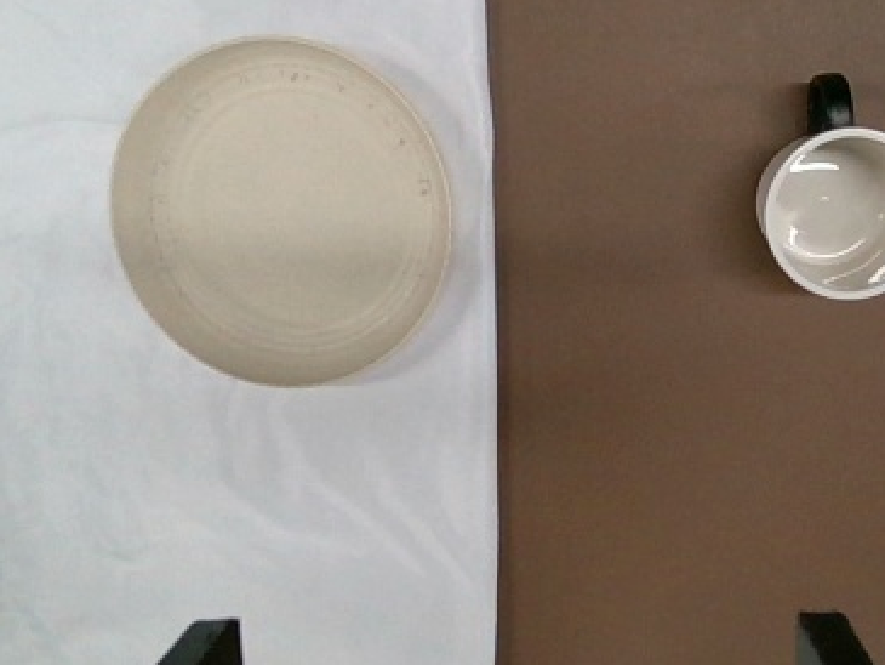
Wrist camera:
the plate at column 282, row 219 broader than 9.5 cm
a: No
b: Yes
b
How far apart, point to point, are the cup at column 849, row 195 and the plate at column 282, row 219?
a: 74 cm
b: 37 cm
b
